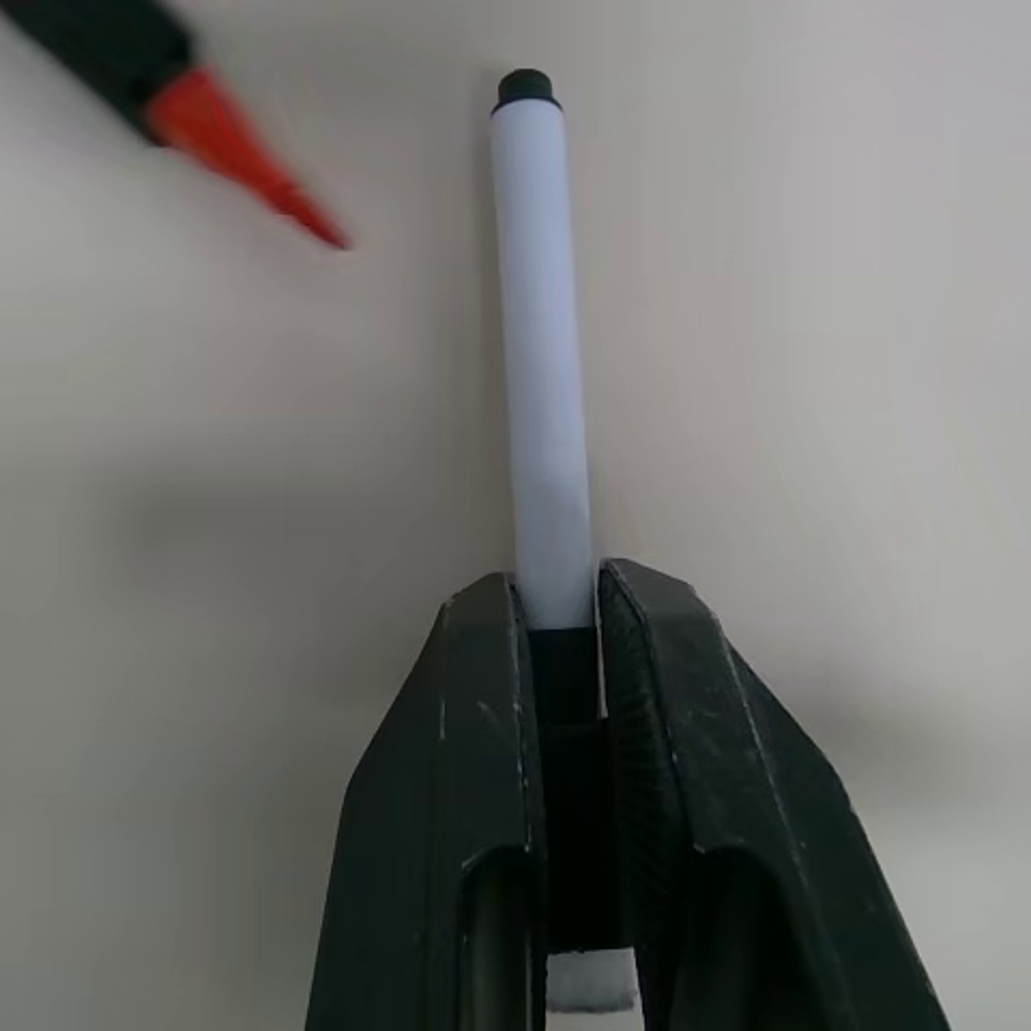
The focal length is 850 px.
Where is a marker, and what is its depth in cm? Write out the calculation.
Position in the image: (125, 48)
Edge pixels: (153, 142), (211, 76)
Size in the image = √((211 - 153)² + (142 - 76)²) = 88 px
Actual size ≈ 1.1 cm
Depth = focal length · actual size / size in the image = 850 · 1.1 / 88 = 10.6 cm
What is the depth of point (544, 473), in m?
0.09
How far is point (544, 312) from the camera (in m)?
0.09
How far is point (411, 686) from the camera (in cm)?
7.3
